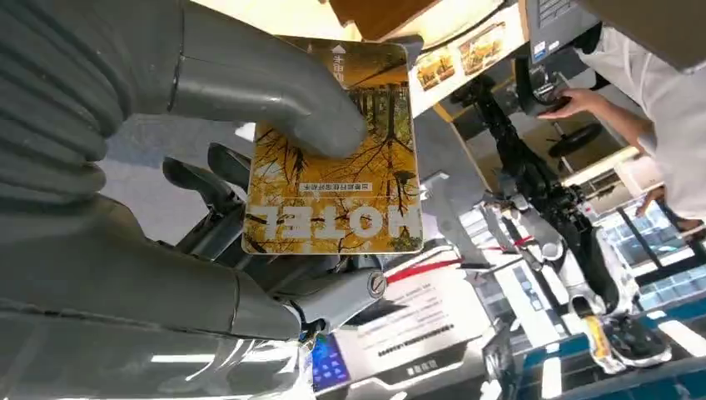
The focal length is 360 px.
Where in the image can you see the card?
(333,167)

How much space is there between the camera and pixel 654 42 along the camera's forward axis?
243 millimetres

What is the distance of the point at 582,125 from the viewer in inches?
98.85

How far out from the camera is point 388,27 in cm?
21.0

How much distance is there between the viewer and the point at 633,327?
1.775 metres

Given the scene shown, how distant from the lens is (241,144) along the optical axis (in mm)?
1915

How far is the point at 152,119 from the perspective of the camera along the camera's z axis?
151.5 cm
